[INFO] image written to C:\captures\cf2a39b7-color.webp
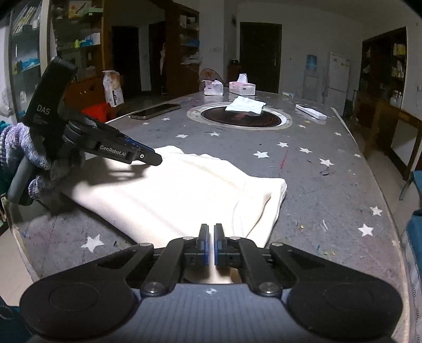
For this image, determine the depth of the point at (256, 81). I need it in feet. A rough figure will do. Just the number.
14

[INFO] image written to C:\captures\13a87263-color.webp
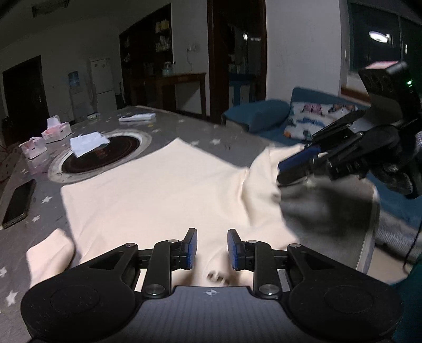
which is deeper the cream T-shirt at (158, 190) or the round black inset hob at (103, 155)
round black inset hob

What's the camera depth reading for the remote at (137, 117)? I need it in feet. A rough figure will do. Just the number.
2

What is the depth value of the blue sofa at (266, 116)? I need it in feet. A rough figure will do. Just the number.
4

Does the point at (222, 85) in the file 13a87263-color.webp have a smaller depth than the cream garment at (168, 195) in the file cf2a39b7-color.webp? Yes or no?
no

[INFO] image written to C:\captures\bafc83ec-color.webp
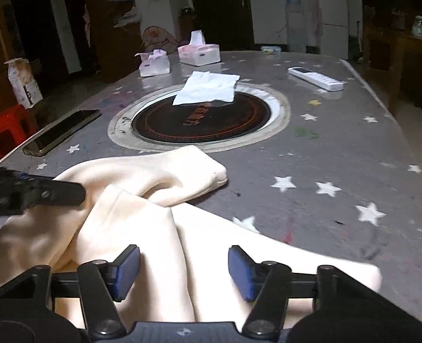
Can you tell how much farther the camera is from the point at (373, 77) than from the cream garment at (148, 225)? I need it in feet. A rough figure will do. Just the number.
9

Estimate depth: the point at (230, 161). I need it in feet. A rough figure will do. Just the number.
1

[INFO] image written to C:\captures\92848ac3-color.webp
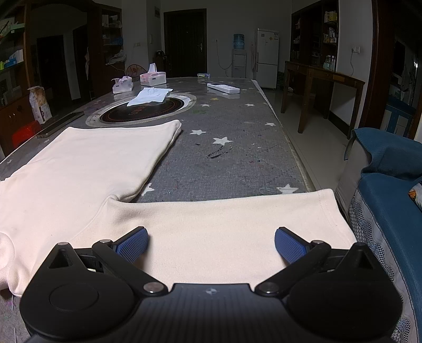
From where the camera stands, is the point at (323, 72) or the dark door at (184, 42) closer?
point at (323, 72)

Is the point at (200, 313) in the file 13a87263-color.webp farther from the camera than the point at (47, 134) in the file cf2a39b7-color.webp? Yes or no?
no

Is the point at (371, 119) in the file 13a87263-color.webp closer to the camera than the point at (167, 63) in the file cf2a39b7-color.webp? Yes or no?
yes

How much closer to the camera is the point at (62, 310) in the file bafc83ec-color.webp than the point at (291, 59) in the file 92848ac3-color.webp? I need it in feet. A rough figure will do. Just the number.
12

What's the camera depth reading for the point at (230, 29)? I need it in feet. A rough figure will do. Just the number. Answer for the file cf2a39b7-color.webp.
12

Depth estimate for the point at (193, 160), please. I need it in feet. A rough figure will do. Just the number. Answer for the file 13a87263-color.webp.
1

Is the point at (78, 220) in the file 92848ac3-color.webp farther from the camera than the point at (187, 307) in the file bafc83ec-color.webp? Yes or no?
yes

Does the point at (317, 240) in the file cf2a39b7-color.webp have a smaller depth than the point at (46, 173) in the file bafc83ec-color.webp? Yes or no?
yes

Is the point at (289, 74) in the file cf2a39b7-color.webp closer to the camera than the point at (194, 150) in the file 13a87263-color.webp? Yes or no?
no

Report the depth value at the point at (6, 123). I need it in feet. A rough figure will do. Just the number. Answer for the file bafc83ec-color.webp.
5

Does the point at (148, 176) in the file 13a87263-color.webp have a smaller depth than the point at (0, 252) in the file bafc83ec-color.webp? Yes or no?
no

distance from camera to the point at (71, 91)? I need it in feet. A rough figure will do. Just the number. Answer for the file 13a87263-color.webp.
11

